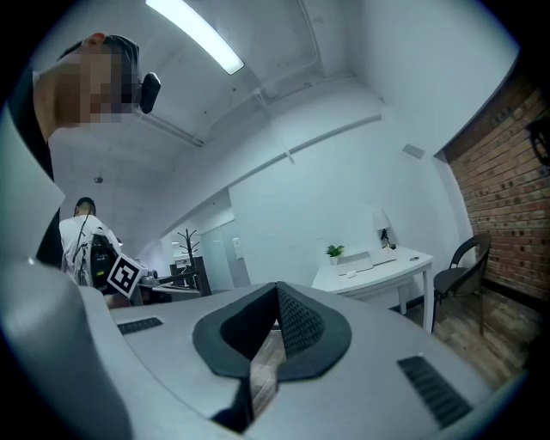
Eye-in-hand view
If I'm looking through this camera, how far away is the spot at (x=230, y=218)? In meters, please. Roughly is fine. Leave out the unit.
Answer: 3.7
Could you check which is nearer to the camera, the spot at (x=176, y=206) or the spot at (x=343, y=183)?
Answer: spot at (x=343, y=183)
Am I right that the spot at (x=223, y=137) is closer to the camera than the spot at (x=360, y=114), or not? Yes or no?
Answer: no
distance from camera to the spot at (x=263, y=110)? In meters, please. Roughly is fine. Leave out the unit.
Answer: 1.7
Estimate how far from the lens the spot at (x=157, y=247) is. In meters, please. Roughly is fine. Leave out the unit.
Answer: 3.4
